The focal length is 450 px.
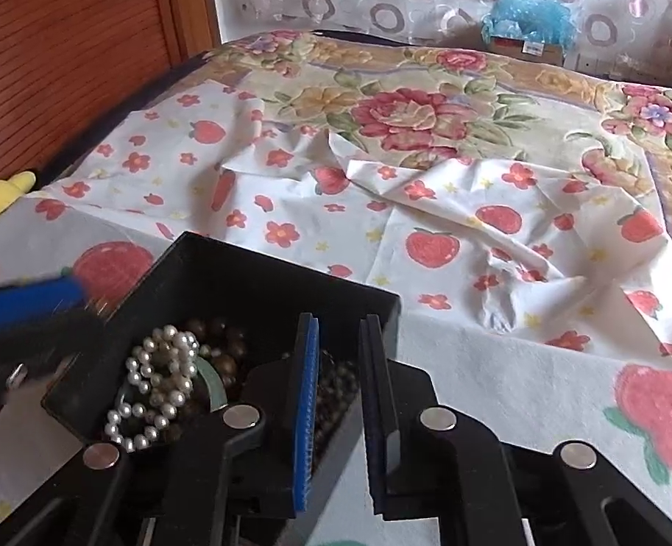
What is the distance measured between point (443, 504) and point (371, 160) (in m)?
0.798

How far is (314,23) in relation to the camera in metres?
1.888

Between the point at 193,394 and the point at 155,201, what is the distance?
601 mm

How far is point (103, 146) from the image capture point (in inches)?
30.83

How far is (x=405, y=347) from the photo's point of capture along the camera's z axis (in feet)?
0.829

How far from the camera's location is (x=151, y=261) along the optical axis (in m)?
0.313

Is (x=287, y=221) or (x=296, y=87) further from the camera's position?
(x=296, y=87)

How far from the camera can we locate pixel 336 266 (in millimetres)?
651

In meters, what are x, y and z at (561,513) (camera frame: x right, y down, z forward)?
(0.036, 0.041, 0.061)

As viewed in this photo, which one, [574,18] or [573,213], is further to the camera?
[574,18]

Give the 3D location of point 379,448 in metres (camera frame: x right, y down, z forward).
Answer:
(0.008, 0.032, 0.078)

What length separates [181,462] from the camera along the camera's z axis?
68mm

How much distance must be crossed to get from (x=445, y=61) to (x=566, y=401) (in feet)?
3.682

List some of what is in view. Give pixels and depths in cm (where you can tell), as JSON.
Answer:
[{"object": "open black box", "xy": [264, 264], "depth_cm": 22.7}, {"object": "pearl string", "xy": [153, 384]}]

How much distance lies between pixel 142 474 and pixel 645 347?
48.2 centimetres

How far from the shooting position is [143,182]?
755mm

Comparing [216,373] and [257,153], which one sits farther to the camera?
[257,153]

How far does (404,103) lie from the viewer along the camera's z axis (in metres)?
1.007
